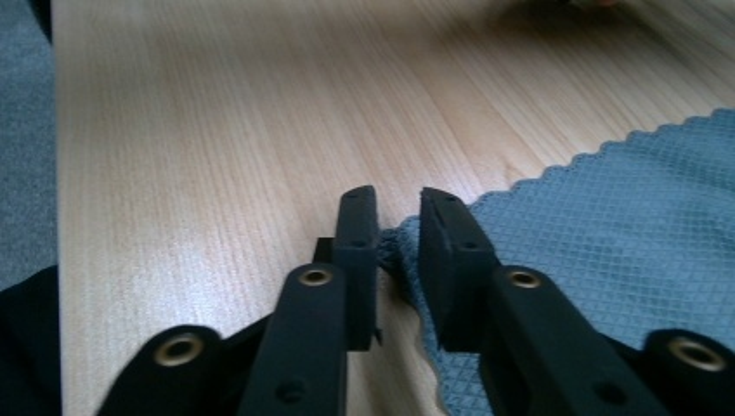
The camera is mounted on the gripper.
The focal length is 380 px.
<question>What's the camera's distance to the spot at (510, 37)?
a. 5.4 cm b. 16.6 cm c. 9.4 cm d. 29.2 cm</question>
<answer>b</answer>
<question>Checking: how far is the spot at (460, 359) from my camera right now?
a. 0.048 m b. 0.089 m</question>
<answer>b</answer>
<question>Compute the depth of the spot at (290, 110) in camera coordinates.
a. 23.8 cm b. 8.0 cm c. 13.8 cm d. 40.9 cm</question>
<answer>c</answer>
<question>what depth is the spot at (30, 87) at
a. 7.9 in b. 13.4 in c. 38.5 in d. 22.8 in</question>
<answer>c</answer>
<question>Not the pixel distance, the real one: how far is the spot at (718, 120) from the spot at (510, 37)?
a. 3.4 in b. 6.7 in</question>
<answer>a</answer>
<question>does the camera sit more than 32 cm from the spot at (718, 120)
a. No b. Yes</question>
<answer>a</answer>
